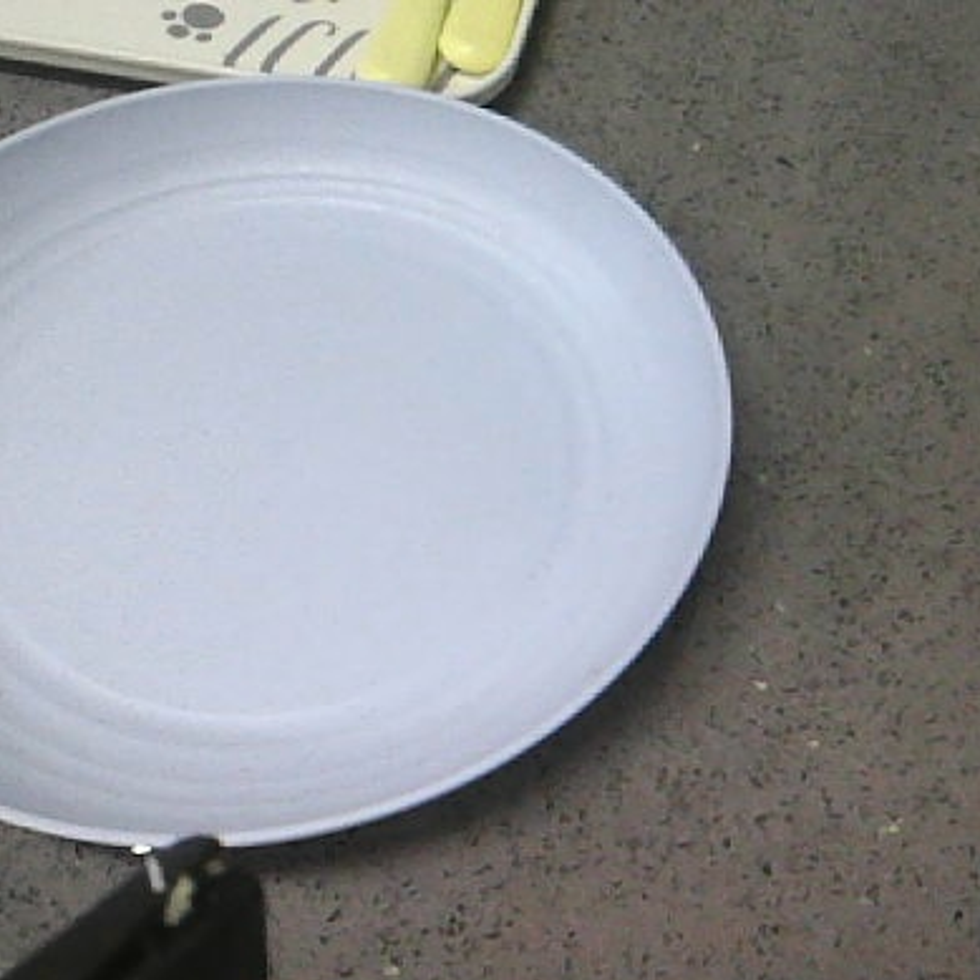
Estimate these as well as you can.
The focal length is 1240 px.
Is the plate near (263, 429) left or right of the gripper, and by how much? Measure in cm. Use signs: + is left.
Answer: 9.1
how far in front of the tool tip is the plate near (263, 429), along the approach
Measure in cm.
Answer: 21.8
